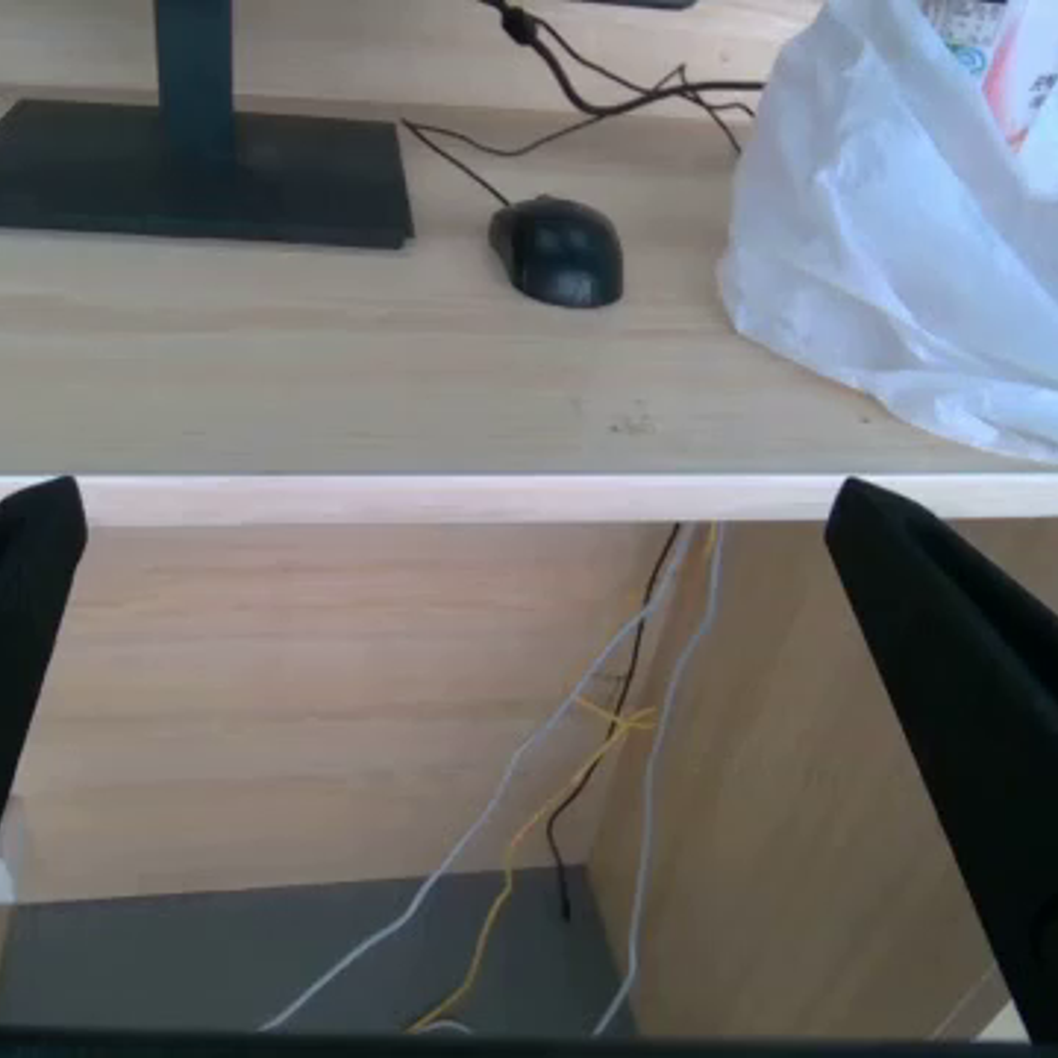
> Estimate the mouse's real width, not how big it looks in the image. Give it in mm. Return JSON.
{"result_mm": 57}
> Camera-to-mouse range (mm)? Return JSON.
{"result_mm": 437}
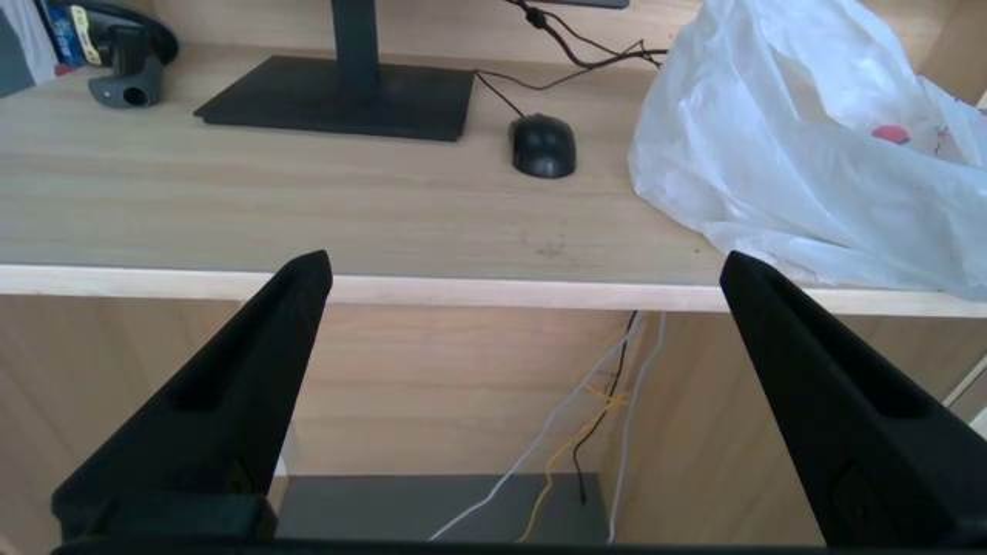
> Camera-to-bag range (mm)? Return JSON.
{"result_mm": 294}
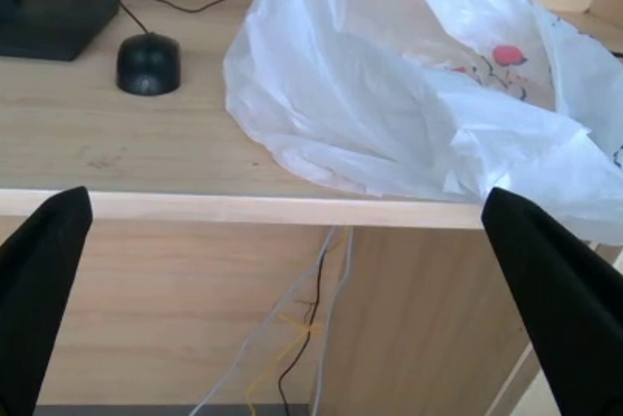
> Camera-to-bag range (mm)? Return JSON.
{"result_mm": 239}
